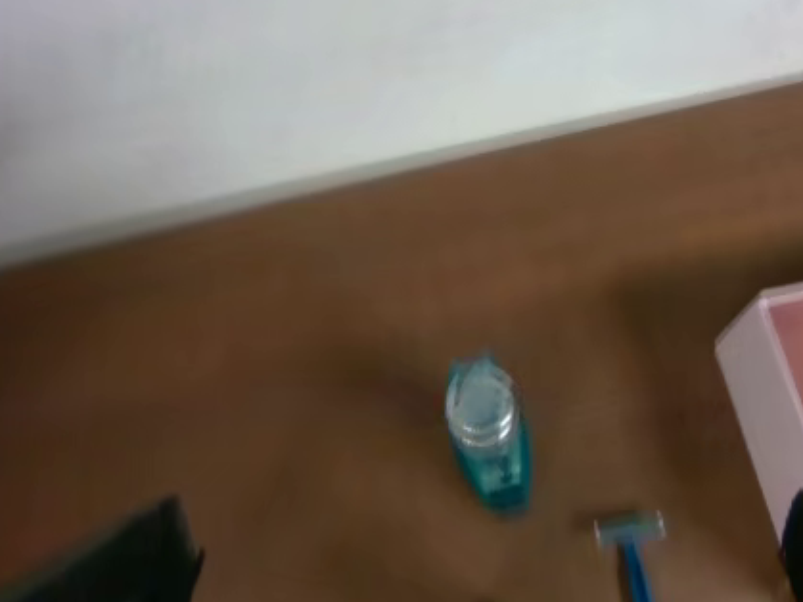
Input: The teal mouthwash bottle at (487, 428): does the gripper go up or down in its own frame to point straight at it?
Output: down
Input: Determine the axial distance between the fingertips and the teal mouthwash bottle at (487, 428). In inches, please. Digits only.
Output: 5.8
